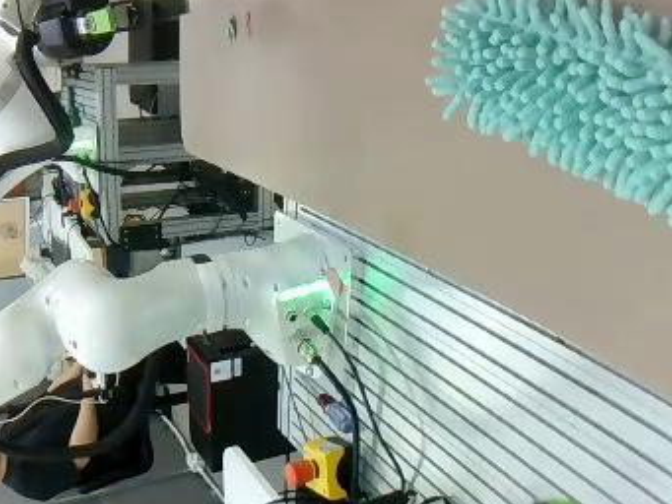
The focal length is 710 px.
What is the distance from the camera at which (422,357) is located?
0.871 metres

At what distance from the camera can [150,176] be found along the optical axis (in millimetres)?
2650

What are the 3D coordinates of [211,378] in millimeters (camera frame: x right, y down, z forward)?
(-419, 426, 2346)

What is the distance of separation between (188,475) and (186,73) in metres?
3.727

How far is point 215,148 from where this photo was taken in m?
0.997

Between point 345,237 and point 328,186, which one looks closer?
point 328,186

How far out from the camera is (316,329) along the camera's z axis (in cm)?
101.2

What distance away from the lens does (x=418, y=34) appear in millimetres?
583

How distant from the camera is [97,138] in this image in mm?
2227

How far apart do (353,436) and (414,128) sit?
56.3cm

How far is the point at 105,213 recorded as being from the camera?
7.476ft

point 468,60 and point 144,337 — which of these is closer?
point 468,60

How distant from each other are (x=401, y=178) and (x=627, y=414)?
297mm

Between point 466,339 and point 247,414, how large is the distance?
69.06 inches

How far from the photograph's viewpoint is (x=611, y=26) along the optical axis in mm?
394

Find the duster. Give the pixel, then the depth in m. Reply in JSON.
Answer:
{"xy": [643, 105], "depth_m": 0.371}

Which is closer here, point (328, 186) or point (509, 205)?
point (509, 205)

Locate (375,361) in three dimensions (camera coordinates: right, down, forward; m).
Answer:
(0.054, 0.149, 0.962)
